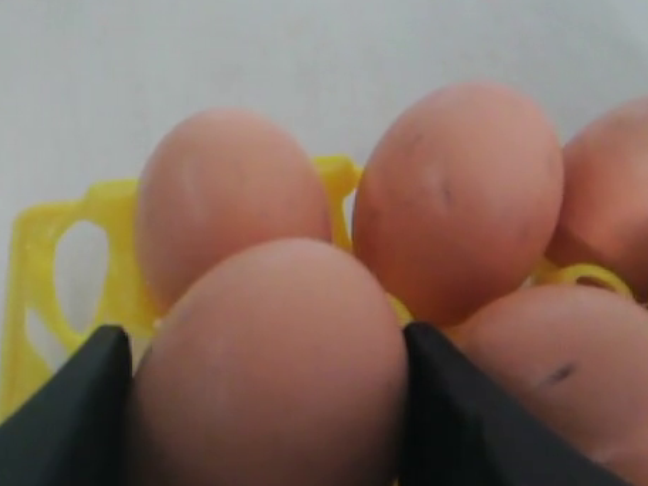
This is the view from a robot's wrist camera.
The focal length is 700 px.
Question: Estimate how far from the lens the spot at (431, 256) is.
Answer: 14 centimeters

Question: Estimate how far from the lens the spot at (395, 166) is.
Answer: 15 centimeters

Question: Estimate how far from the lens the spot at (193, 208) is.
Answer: 13 centimeters

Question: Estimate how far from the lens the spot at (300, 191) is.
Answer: 13 centimeters

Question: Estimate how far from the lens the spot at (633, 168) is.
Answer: 15 centimeters

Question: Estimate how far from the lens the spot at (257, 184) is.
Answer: 13 centimeters

